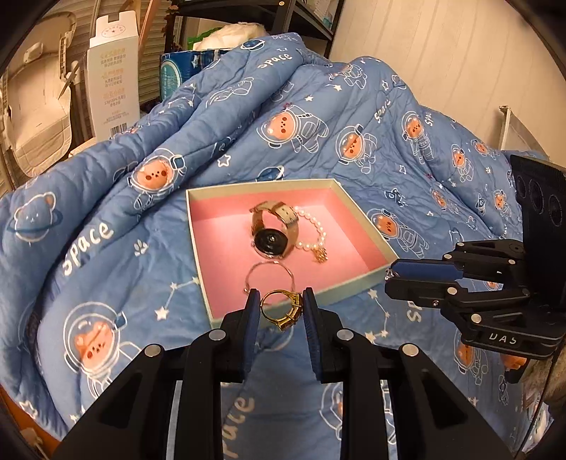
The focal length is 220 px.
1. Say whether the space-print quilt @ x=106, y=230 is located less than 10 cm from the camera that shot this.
No
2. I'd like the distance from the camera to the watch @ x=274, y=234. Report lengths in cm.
25.4
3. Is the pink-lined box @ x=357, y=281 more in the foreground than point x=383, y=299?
Yes
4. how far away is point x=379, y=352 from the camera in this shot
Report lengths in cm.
6.9
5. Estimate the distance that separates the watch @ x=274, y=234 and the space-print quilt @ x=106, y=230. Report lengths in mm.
192
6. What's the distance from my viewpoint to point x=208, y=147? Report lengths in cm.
26.1
